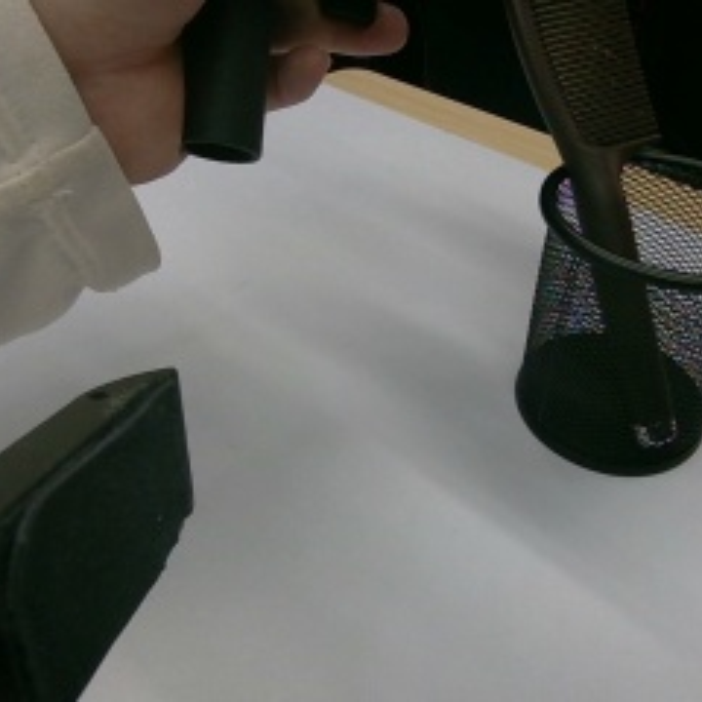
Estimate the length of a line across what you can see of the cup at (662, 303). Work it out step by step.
True span ≈ 12.3 cm
Endpoints: (639, 474), (682, 158)
Span in the image = √((682 − 639)² + (474 − 158)²) = 319 px
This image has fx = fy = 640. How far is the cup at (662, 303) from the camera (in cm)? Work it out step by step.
Distance = focal length × true span / span in the image = 640 × 12.3 / 319 = 24.7 cm
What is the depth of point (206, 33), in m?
0.18
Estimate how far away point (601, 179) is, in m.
0.23
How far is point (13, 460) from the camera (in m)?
0.06
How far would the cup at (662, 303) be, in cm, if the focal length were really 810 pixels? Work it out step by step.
Distance = focal length × true span / span in the image = 810 × 12.3 / 319 = 31.2 cm
